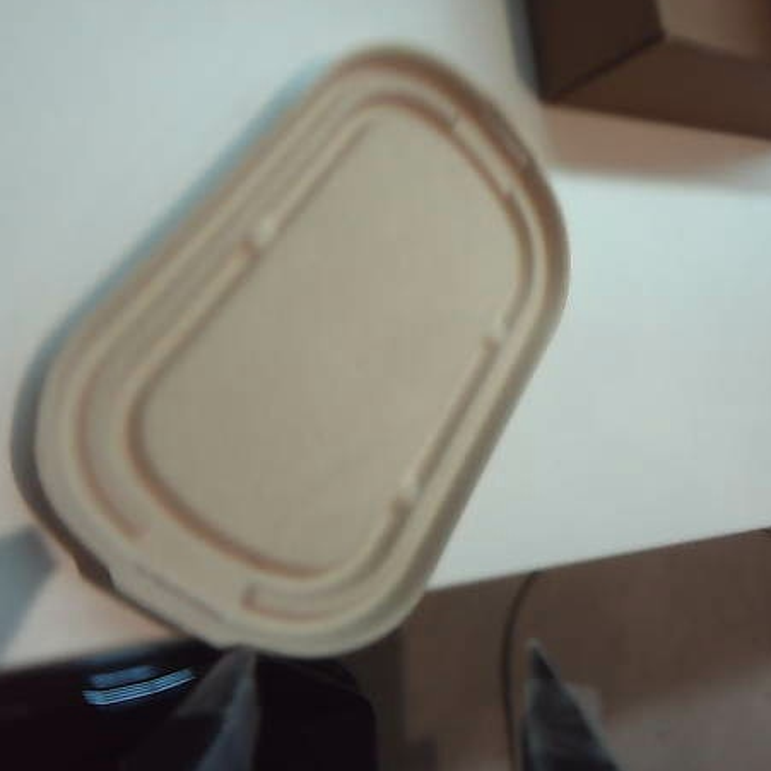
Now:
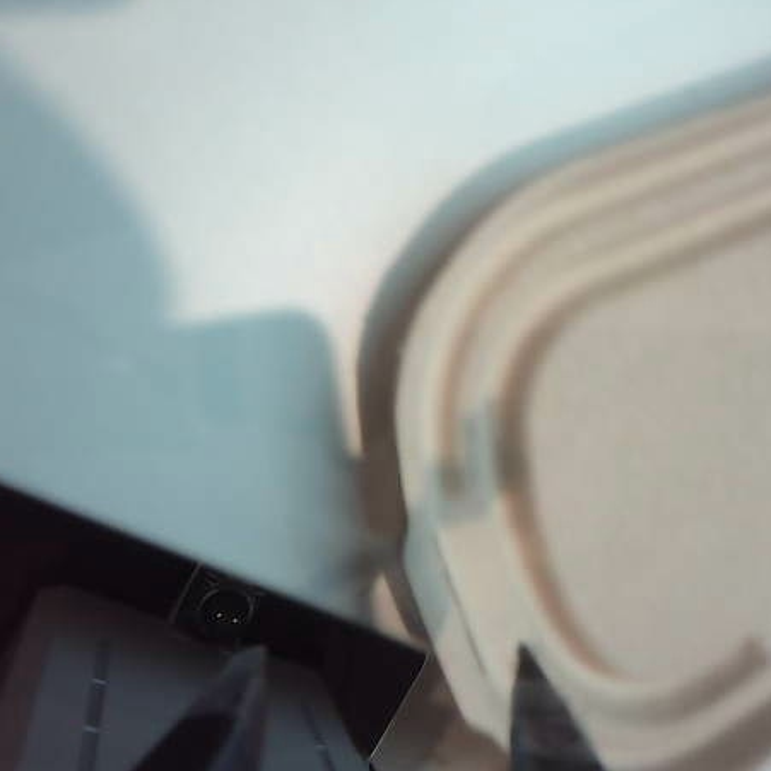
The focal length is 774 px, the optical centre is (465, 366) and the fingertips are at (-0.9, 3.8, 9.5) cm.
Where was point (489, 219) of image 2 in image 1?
[46, 380]
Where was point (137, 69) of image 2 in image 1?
out of view
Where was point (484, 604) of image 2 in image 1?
[203, 582]
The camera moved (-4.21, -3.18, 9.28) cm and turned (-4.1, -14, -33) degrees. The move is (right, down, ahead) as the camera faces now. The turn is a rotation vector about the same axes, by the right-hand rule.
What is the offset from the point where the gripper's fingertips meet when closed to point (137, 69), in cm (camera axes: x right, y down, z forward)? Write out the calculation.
In image 1: out of view, so can't triangulate
Estimated depth ≈ 11.1 cm
Right of the camera = (x - centre x) · depth / focal length = (137 - 465) · 11.1 / 774 = -4.7 cm
Down from the camera = (y - centre y) · depth / focal length = (69 - 366) · 11.1 / 774 = -4.3 cm
Offset = (right, down, depth) - fingertips = (-4.7, -4.3, 11.1) - (-0.9, 3.8, 9.5) = (-3.8, -8.1, 1.6) cm
Between the fingers? no
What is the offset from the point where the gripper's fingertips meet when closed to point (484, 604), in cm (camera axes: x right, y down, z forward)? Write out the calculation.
In image 1: (203, 582)
Lens distortion: small
Without the rotation = (203, 582) rotated by (4.1, 14, 33) degrees = (340, 402)
Shift in y = 402 - 604 = -202 px
Pixels from centre = 402 - 366 = 36 px
Depth = (focal length · move down - pixels from centre · move ahead) / shift = (774 · (-3.18) - 36 · 9.28) / (-202) = (-2461.32 - 334.08) / (-202) = -2795.4 / (-202) = 13.8 cm
Right of the camera = (x - centre x) · depth / focal length = (484 - 465) · 13.8 / 774 = 0.3 cm
Down from the camera = (y - centre y) · depth / focal length = (604 - 366) · 13.8 / 774 = 4.2 cm
Offset = (right, down, depth) - fingertips = (0.3, 4.2, 13.8) - (-0.9, 3.8, 9.5) = (1.2, 0.4, 4.3) cm
Between the fingers? no
